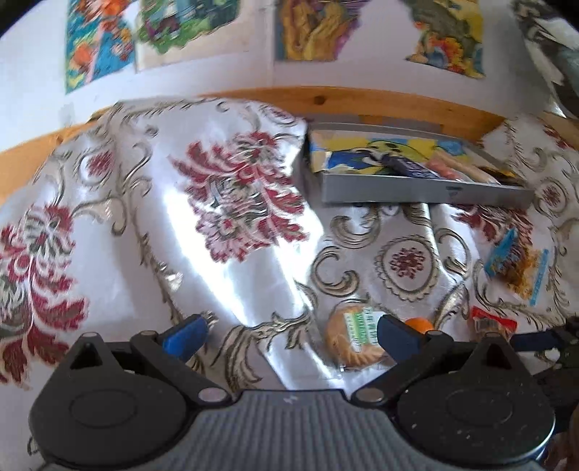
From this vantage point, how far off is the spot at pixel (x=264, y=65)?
461 millimetres.
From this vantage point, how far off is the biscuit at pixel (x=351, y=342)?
180 millimetres.
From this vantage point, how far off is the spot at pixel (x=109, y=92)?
447 millimetres.
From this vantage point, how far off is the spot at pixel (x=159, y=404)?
51 millimetres.
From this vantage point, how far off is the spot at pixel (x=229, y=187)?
278 millimetres.
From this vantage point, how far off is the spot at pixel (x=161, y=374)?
66 millimetres.
